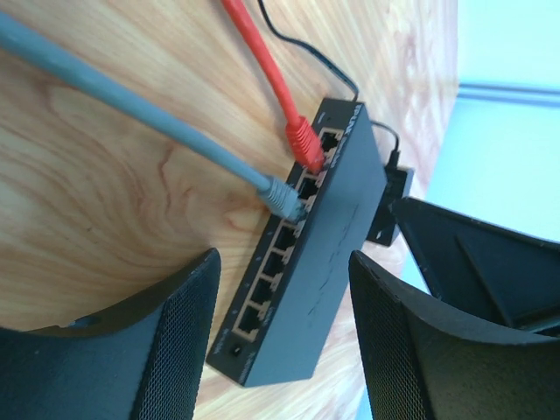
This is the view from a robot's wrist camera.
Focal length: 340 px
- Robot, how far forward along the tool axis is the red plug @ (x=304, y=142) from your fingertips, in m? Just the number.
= 0.048
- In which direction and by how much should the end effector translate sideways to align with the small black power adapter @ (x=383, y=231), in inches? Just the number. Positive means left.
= -3.6
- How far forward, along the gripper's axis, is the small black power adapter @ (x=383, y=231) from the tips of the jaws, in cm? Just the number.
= 11.0
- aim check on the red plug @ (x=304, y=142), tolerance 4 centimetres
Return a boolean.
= true
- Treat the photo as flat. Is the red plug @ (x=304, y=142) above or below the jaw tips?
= above
